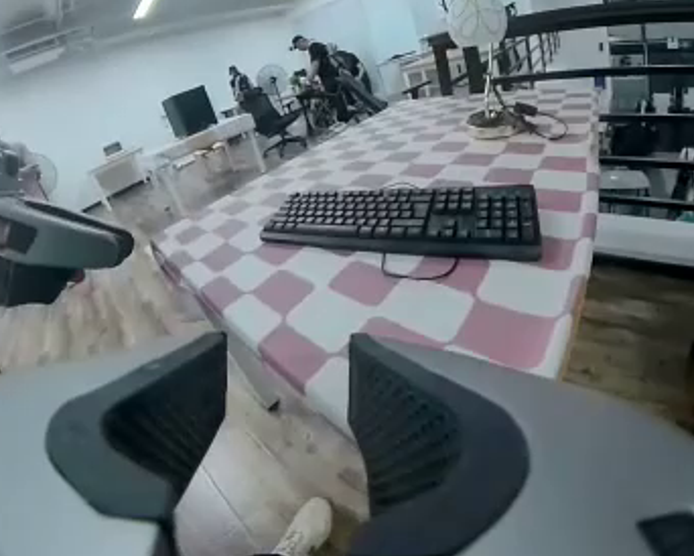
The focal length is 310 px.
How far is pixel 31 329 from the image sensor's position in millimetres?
1784

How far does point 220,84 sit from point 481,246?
6.59m

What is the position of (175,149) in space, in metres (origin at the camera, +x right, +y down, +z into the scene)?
(-1.743, -1.251, 2.609)

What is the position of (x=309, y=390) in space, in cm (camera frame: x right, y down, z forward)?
(-3.4, 11.2, 31.0)

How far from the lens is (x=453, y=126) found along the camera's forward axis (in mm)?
806

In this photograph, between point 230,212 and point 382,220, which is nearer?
point 382,220

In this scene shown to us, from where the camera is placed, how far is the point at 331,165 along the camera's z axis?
0.80 meters

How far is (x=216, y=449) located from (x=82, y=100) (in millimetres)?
6002

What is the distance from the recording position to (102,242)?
172 mm

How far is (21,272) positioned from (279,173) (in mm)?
760

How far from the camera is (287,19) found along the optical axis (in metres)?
5.43

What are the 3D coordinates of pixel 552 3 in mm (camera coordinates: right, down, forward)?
(4152, -4596, 3801)

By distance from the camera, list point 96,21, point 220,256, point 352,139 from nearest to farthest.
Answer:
point 220,256 < point 352,139 < point 96,21

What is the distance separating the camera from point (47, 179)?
350.0cm

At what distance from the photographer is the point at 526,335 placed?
293 millimetres

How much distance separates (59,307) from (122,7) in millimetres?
5350

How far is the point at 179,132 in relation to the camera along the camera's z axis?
9.347 ft

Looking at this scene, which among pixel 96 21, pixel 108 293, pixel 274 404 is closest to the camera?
pixel 274 404

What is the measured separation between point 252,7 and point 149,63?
8.766 feet

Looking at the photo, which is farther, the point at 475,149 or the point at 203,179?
the point at 203,179

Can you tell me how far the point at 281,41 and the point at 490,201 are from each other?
7462 millimetres

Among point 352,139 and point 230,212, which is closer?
point 230,212

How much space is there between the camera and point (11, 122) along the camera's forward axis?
2839mm
